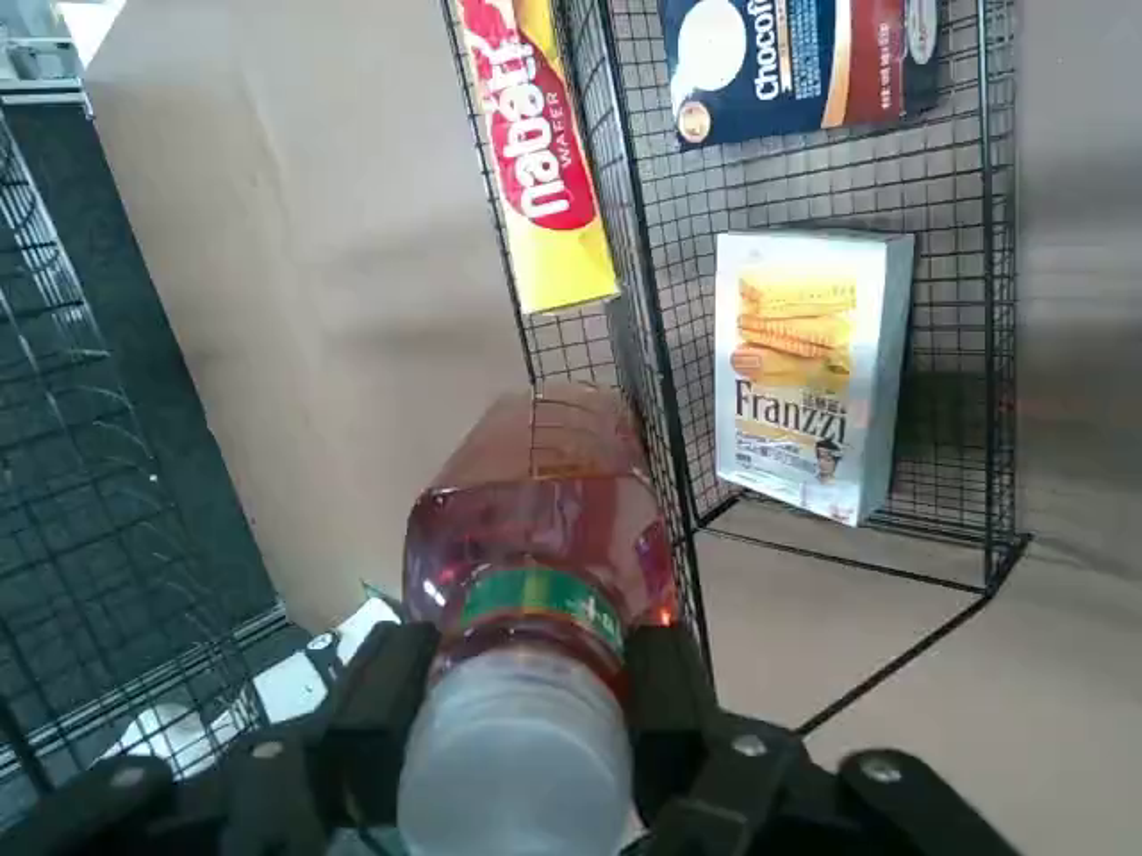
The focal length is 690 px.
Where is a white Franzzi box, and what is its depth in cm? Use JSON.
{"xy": [807, 366], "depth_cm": 37.5}
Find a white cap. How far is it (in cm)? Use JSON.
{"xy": [518, 760], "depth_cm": 10.0}
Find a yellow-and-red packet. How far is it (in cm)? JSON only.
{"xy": [536, 152], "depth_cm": 23.1}
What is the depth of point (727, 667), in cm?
58.2
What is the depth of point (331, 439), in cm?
104.6
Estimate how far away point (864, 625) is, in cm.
46.7
